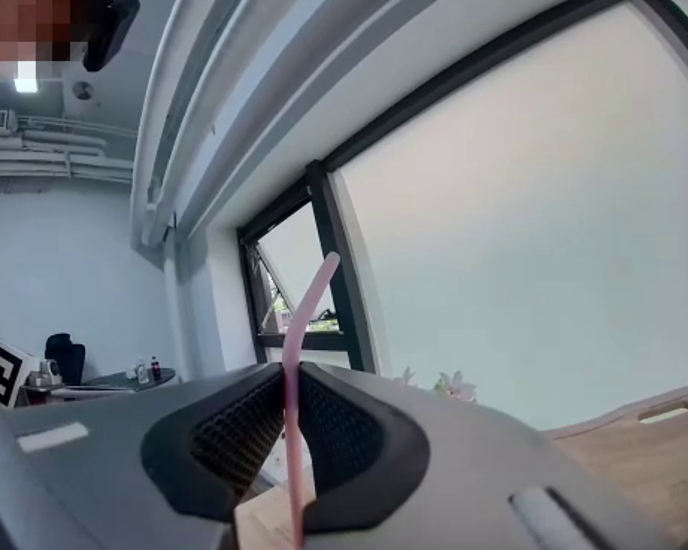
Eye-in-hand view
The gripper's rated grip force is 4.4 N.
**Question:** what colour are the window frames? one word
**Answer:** Black

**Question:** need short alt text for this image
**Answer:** Gripper holding a pink straw-like tube near a frosted window.

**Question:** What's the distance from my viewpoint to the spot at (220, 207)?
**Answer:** 126.3 centimetres.

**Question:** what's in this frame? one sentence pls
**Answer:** A wrist camera view of a gripper with black textured fingers holding a thin pink bent tube, in a room with large frosted windows and white pipes along the ceiling.

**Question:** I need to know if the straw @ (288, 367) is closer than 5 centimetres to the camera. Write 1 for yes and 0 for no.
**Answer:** 0

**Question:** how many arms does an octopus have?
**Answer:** Eight arms

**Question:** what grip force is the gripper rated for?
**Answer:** 4.4 N

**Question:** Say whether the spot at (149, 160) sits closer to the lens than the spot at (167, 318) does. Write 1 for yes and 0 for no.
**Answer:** 1

